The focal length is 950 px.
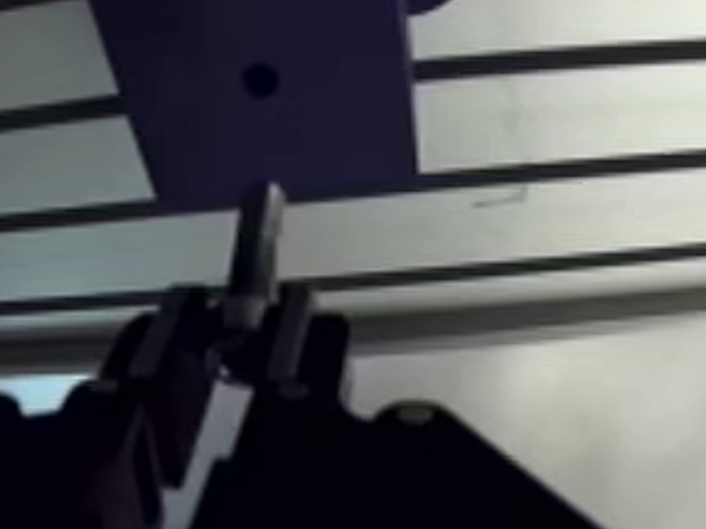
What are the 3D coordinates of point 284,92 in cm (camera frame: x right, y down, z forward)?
(-1.8, -4.3, 23.6)

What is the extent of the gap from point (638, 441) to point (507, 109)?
21.4 centimetres

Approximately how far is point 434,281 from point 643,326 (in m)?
0.092

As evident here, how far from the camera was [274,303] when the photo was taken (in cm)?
17.4

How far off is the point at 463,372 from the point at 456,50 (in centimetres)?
16.1

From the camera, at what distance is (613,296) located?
0.395m

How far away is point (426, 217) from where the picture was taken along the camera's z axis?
0.362 m

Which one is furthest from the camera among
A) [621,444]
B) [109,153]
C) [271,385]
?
[621,444]

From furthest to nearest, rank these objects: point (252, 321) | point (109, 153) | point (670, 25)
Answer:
point (109, 153), point (670, 25), point (252, 321)

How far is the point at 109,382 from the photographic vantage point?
141 millimetres

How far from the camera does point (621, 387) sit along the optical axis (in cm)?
42.4

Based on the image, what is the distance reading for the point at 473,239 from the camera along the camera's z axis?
370 millimetres

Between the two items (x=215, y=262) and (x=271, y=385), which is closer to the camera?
(x=271, y=385)

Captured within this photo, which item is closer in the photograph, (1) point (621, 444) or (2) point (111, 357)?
(2) point (111, 357)

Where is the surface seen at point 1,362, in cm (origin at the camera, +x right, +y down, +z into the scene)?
(-16.5, 4.7, 41.9)

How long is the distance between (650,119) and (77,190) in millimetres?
217

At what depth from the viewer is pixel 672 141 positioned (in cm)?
33.2

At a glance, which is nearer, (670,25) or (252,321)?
(252,321)

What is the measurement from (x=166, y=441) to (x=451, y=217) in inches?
9.02

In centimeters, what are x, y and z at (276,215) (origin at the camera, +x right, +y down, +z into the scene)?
(-1.6, -1.0, 20.0)

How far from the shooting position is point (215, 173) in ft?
0.835

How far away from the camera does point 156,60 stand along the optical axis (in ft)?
0.752

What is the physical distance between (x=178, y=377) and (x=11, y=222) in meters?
0.253
